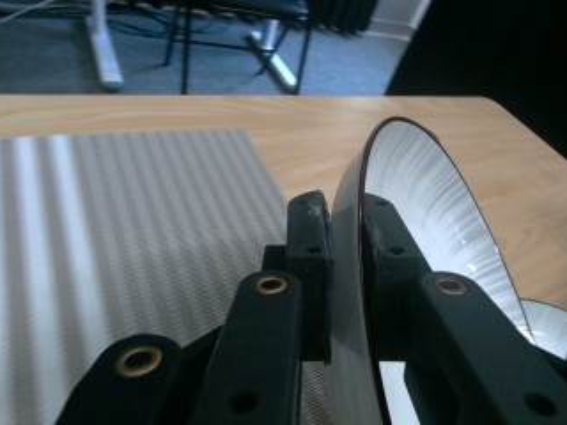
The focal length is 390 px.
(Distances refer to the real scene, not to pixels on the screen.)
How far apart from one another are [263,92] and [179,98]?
51.70 inches

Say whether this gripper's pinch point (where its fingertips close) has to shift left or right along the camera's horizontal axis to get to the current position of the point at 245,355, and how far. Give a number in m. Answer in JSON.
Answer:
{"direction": "left", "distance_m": 0.020}

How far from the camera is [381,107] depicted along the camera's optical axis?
500mm

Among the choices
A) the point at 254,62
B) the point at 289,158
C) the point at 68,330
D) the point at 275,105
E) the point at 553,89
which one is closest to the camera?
the point at 68,330

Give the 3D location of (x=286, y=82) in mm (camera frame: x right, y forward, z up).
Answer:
(13, 1701, 575)

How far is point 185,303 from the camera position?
0.241 m

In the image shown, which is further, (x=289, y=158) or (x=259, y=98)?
(x=259, y=98)

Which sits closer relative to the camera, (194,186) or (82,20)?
(194,186)

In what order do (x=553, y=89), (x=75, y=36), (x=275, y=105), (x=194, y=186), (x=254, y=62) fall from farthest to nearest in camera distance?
(x=254, y=62) → (x=75, y=36) → (x=553, y=89) → (x=275, y=105) → (x=194, y=186)

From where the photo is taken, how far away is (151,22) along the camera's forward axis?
179.9 centimetres

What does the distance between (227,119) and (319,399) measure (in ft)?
0.887

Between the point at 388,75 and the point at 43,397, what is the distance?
7.419ft

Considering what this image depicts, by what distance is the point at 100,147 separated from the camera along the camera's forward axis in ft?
1.024

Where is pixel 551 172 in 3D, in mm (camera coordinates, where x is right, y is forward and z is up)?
(370, 510, 55)

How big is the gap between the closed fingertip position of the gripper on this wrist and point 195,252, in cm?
17.4

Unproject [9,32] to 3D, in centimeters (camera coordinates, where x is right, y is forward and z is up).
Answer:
(-101.2, 146.4, 66.6)

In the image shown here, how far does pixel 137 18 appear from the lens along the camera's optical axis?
1.783 metres

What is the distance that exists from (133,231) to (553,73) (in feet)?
4.874

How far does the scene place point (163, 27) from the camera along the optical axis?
1788 mm

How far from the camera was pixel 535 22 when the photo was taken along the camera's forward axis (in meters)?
1.274

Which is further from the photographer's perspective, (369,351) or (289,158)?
(289,158)

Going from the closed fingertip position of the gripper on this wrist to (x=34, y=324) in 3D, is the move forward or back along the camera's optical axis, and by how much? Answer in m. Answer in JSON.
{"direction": "forward", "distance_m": 0.098}

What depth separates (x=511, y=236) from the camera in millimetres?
383

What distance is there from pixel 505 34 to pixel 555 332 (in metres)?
1.421

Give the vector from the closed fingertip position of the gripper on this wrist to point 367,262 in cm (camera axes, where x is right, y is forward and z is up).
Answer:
(0.4, -2.9, -0.3)

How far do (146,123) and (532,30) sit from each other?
147.2 cm

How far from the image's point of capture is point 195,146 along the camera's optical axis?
0.345 meters
